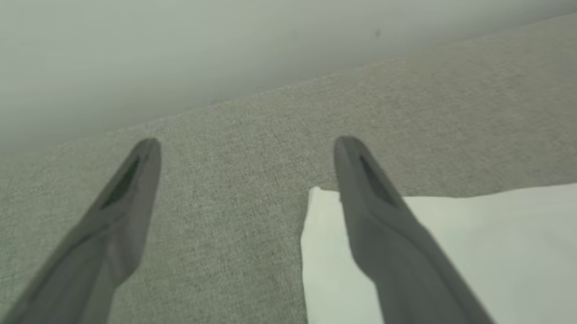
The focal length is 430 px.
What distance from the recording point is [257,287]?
178mm

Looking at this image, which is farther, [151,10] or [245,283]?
[151,10]

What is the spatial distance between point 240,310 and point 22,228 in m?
0.110

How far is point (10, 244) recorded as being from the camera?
183 millimetres

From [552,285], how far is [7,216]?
0.247 metres

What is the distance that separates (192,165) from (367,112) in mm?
104

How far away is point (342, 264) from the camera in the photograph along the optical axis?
0.614 feet

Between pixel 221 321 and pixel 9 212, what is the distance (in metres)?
0.118

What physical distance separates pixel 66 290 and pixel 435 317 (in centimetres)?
5.9

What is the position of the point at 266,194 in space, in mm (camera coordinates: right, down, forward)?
(-11, 16, 207)

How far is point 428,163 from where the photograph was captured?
0.226 meters

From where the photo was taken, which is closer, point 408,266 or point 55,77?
point 408,266

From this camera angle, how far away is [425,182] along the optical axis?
0.715 feet

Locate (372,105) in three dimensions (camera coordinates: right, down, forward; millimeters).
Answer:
(49, -33, 253)

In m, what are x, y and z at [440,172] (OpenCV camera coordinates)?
(0.076, 0.005, 0.223)

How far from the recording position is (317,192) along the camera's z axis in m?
0.210

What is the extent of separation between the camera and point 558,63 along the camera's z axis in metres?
0.289

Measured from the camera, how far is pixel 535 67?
28.5 cm

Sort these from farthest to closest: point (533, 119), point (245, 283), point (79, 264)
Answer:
point (533, 119) > point (245, 283) > point (79, 264)

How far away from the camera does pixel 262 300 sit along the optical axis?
175mm

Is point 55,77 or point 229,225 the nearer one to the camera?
point 229,225

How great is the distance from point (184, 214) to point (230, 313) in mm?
51

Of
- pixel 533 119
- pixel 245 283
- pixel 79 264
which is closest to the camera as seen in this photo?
pixel 79 264
